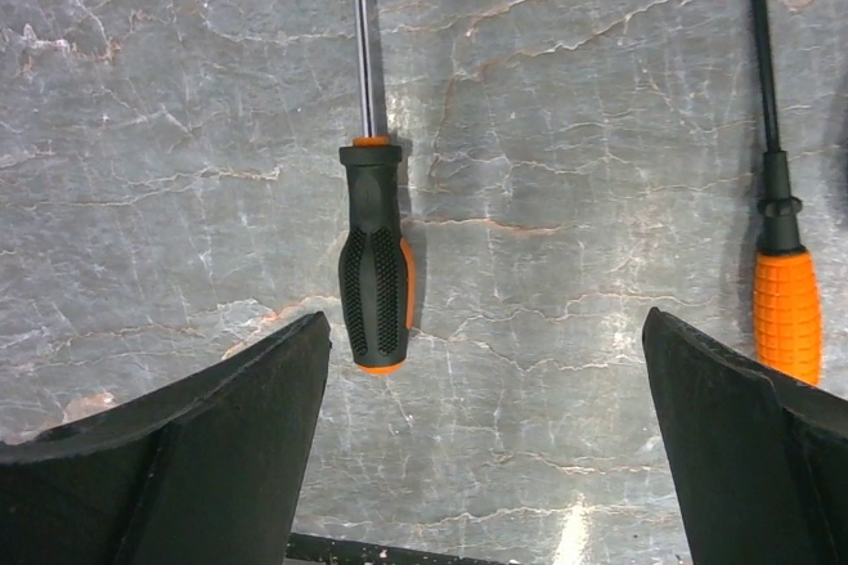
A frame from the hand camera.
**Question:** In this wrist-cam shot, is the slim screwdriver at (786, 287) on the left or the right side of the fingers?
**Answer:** Right.

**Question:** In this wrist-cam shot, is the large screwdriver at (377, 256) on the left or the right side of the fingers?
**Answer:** Left.

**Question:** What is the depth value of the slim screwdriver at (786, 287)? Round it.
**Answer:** 23 cm.

